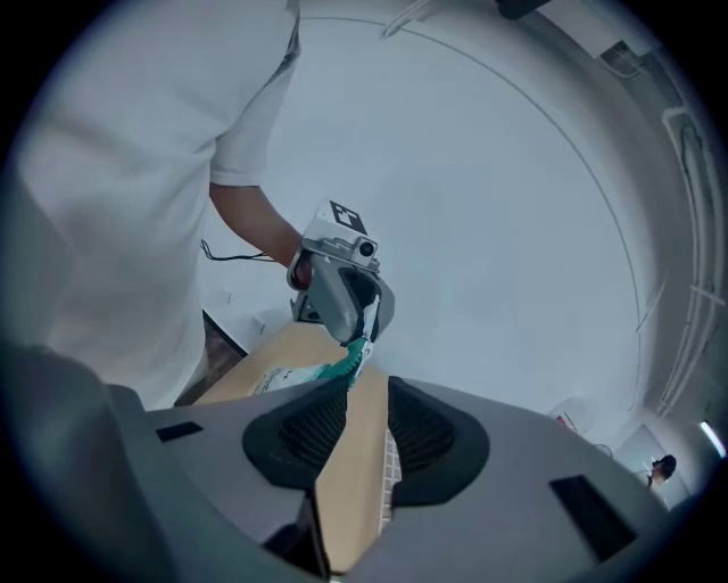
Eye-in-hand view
Work out whether the teal zip @ (345,362) or the point at (261,239) is the more distant one.

The point at (261,239)

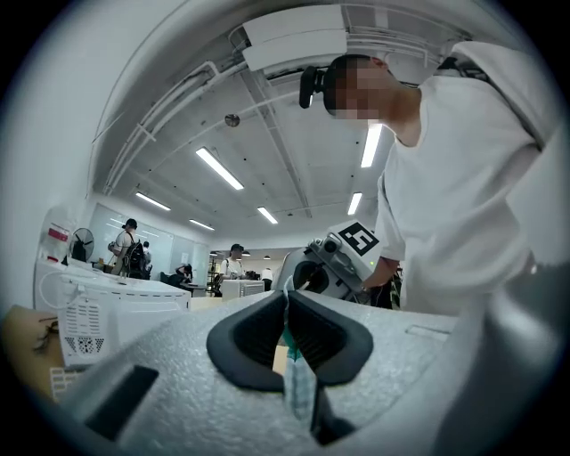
Work out whether the point at (364,217) or the point at (250,157) is the more distant one.

The point at (364,217)

